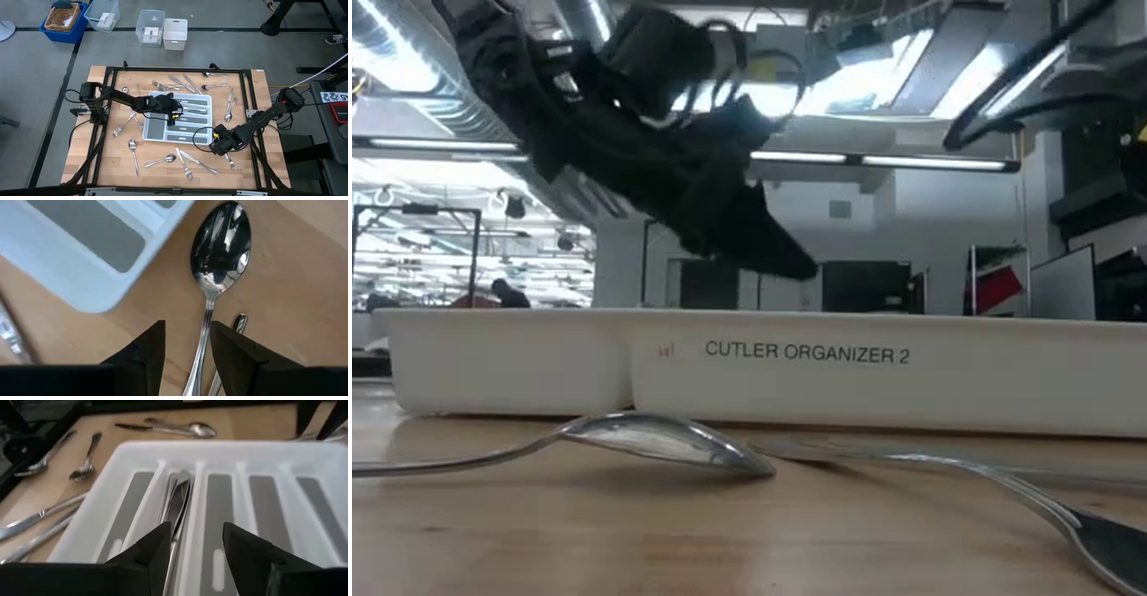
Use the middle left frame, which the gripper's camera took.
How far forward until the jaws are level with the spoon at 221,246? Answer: Roughly 32 mm.
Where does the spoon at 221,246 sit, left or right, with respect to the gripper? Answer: I'm going with right.
